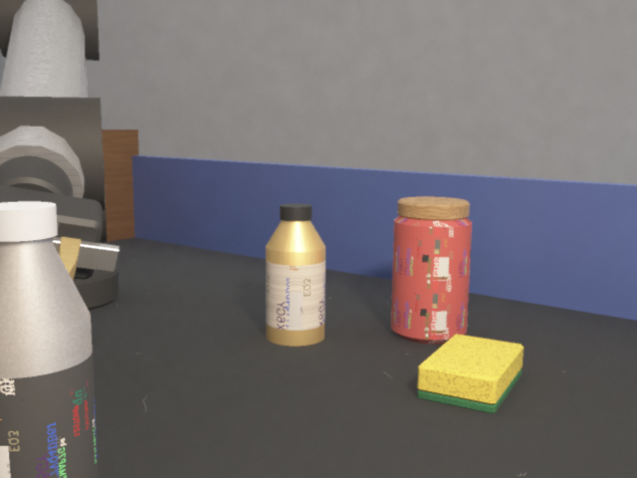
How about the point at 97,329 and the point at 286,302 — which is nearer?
the point at 286,302

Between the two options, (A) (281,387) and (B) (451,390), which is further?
(A) (281,387)

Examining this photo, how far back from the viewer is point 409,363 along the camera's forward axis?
0.597 meters

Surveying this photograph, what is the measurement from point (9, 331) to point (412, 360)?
1.275 feet

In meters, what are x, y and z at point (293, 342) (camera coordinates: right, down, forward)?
(-0.023, 0.095, 0.641)

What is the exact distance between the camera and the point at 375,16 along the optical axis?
339.7cm

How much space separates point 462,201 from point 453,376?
0.661 feet

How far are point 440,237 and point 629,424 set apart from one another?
22.2 centimetres

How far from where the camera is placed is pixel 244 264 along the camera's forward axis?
0.998m

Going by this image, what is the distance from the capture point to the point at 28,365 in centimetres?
28.6

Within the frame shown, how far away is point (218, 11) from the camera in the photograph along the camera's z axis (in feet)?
12.007

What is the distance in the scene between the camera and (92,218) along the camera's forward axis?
45.9 centimetres

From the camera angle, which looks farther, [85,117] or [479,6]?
[479,6]

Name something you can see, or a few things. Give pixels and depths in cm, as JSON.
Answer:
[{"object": "sponge", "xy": [471, 372], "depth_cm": 50.3}, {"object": "bottle", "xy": [295, 280], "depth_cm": 63.1}]

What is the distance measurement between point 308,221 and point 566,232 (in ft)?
1.014

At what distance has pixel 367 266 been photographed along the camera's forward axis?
931mm

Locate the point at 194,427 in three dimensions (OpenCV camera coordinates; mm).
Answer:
(-83, 127, 470)

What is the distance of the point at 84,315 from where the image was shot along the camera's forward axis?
0.308m
